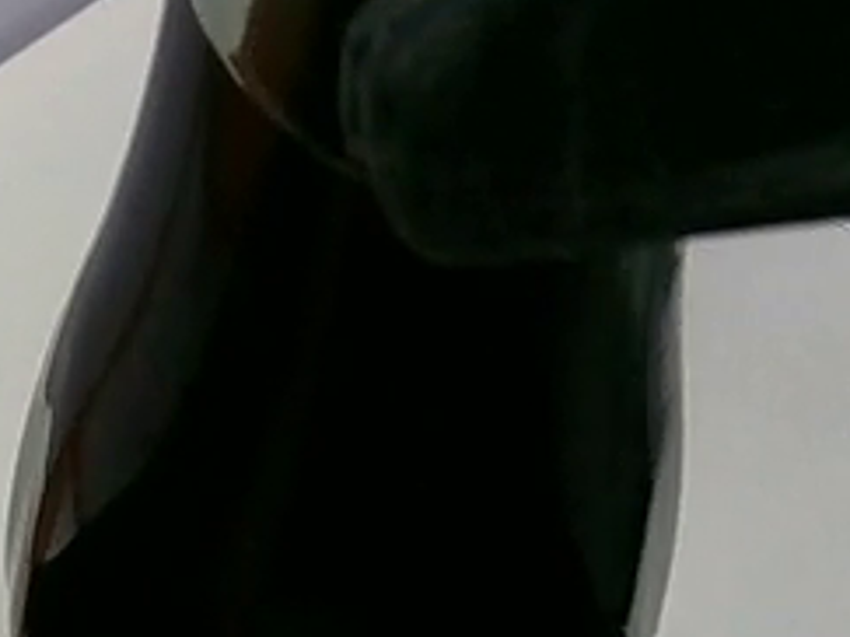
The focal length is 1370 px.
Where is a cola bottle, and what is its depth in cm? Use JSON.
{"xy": [330, 519], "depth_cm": 10.0}
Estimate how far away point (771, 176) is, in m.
0.060
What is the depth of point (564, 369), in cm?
9.4
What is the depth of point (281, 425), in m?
0.096
